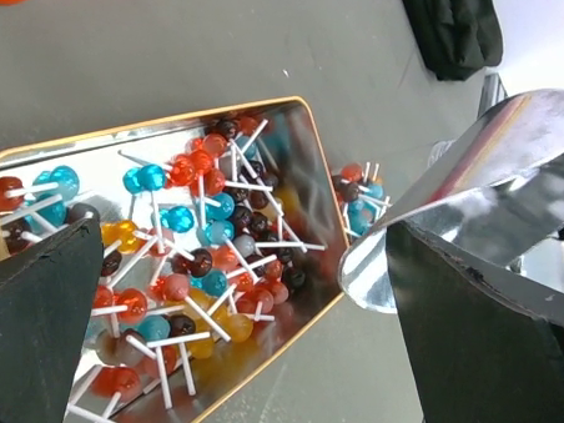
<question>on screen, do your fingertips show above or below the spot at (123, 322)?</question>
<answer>Above.</answer>
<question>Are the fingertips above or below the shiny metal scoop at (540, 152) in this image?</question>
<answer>Below.</answer>
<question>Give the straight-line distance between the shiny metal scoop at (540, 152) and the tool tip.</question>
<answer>0.090 m.</answer>
